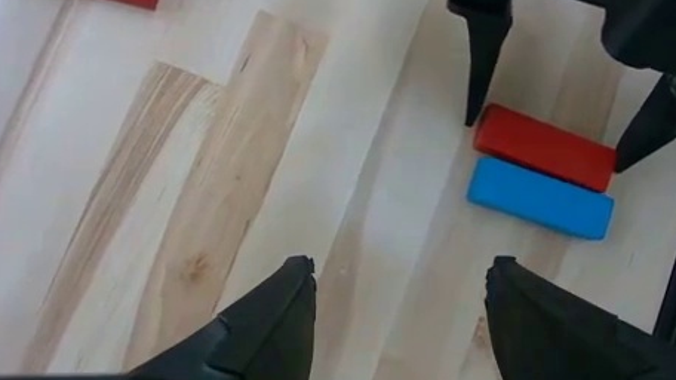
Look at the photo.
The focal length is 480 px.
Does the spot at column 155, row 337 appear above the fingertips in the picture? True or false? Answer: False.
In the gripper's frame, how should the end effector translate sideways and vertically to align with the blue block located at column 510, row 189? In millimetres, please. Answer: The gripper should go 71 millimetres to the right and 30 millimetres down.
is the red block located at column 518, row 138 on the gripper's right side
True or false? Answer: True.
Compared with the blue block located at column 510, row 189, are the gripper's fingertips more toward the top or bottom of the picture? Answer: The gripper's fingertips are nearer the bottom of the picture than the blue block located at column 510, row 189.
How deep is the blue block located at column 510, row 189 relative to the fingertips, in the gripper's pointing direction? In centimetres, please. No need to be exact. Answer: Roughly 15 centimetres ahead of the tips.
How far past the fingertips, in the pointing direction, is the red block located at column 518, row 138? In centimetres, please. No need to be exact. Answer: 16 centimetres forward.
